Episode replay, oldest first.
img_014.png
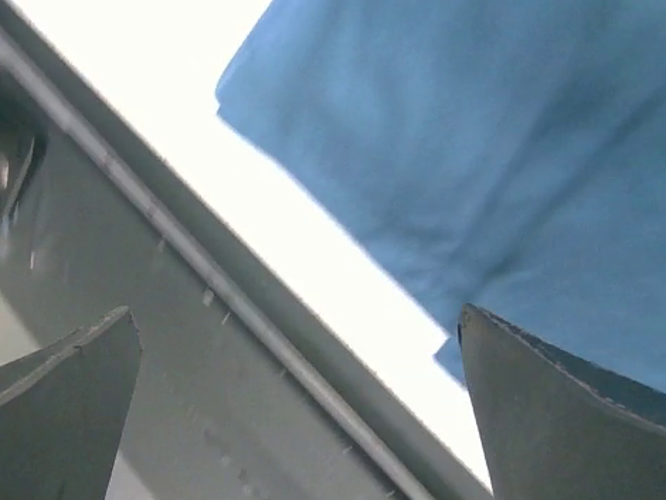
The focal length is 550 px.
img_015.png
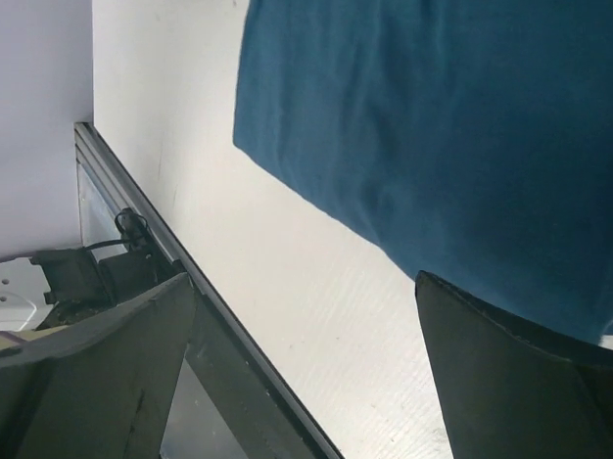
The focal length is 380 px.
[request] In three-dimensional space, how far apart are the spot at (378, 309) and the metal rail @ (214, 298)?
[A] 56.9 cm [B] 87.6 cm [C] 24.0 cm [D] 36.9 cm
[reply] C
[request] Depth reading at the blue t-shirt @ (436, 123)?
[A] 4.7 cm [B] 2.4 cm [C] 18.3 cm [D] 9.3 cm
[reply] C
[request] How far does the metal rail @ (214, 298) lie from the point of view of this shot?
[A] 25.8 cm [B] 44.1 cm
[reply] B
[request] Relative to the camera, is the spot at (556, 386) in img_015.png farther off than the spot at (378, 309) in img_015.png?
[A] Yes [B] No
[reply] B
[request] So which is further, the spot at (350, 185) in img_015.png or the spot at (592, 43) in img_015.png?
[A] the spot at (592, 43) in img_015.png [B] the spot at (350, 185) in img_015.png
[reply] B
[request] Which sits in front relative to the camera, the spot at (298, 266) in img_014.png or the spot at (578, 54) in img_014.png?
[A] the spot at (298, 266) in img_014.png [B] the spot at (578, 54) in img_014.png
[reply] B
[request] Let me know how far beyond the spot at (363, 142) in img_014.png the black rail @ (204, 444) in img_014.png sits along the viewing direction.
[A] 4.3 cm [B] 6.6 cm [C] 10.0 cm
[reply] B
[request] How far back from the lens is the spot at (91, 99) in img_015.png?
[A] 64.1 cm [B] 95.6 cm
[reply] A
